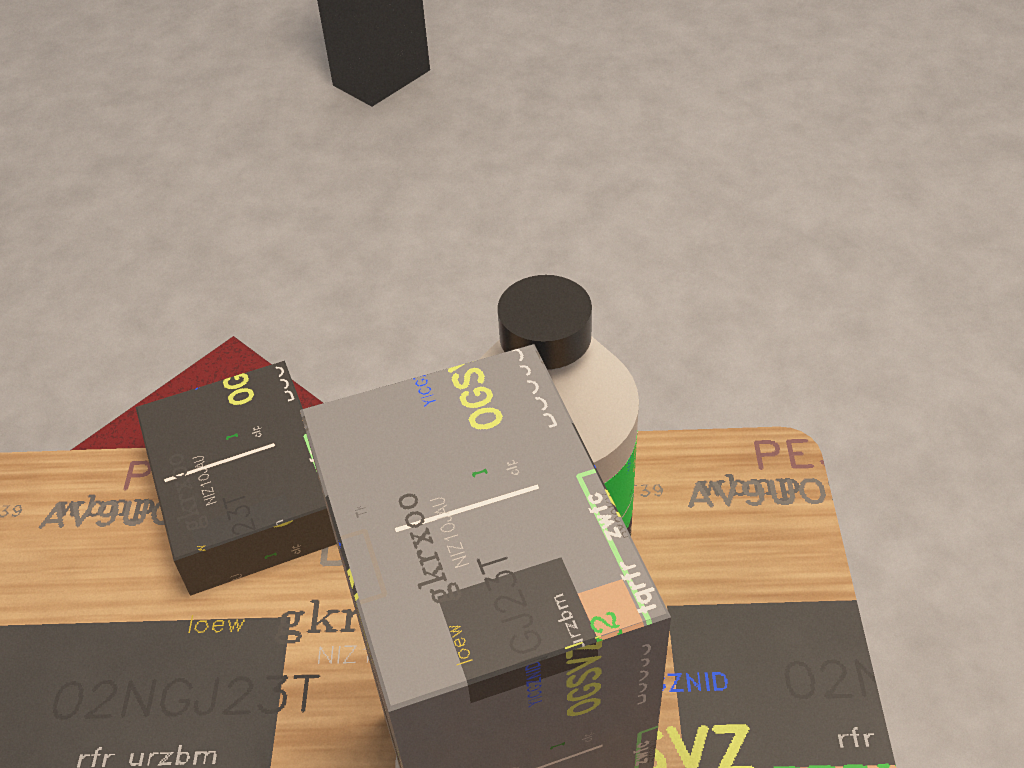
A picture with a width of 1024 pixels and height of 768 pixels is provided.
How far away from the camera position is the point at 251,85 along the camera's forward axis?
199.1 centimetres

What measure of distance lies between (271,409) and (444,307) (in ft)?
3.649

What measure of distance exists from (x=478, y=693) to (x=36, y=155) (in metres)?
1.855

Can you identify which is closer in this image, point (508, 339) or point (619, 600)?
point (619, 600)

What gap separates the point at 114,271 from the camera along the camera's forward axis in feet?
5.538

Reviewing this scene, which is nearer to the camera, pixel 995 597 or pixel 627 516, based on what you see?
pixel 627 516

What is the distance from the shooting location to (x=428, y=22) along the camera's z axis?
2.101 metres

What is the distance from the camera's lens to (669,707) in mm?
433

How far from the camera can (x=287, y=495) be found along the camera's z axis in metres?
0.472

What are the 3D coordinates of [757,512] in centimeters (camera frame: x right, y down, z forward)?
(10.4, 5.4, 48.9)

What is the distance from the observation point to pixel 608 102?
191.4cm

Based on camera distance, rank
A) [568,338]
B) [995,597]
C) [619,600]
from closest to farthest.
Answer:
[619,600], [568,338], [995,597]

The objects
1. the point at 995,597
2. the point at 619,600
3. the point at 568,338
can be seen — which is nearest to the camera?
the point at 619,600

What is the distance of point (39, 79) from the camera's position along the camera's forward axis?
6.665 ft

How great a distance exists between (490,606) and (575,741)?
52 millimetres

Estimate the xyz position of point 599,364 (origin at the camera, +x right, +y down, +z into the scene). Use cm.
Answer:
(2.9, -0.6, 38.1)

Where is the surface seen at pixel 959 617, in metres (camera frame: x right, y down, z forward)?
(0.485, 0.253, 1.256)

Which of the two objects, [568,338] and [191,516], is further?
[191,516]

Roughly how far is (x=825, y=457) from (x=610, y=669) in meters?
1.197

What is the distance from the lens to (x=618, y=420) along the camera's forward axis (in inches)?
15.17

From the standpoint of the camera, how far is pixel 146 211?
1.776 meters

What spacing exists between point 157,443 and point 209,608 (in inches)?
2.96

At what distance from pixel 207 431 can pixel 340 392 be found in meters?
1.020
